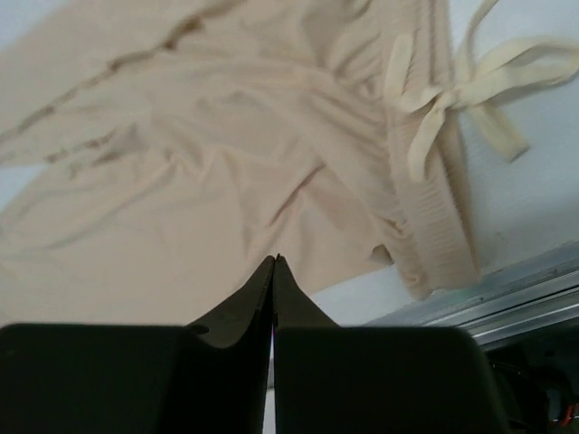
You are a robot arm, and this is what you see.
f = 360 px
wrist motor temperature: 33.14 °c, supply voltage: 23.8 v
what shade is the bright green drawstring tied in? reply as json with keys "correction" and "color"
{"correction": "the drawstring isn't bright green", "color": "cream"}

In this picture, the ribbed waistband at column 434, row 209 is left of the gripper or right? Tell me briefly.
Right!

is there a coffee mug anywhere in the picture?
no, there's no coffee mug in view.

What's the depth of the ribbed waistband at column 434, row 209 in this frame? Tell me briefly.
Around 22.8 cm.

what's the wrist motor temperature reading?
33.14 °c

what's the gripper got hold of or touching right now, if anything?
it doesn't seem to be holding anything, since its dark fingers look closed together with nothing between them.

